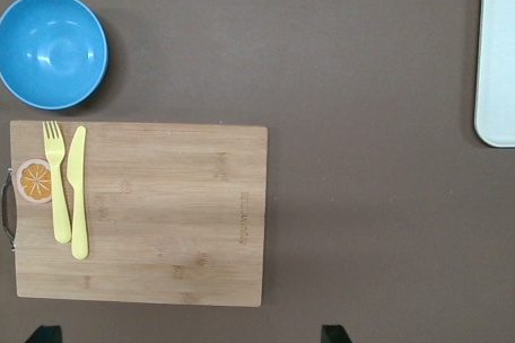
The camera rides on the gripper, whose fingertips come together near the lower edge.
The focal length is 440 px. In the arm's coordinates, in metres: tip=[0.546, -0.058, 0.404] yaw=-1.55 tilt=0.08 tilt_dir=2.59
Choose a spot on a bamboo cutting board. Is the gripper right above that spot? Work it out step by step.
Bamboo cutting board: at (175, 192)
Going straight down, the gripper lands at: (226, 170)
Offset right in the image ≈ -0.065 m
Offset up in the image ≈ -0.028 m
Image right, in the arm's axes = (cos(yaw), sin(yaw)) = (cos(-1.55), sin(-1.55)) = (0.021, -1.000)
Image up, in the arm's axes = (-sin(yaw), cos(yaw)) = (1.000, 0.021)
Move = offset right * image right + offset up * image up = -0.065 * (0.021, -1.000) + (-0.028) * (1.000, 0.021) = (-0.029, 0.064) m
Target = tip + move = (0.546, -0.058) + (-0.029, 0.064) = (0.517, 0.006) m
Length of the move = sqrt((-0.029)^2 + 0.064^2) = 0.070 m
Lined up (within 0.02 m)? 0.070 >= 0.02, so no
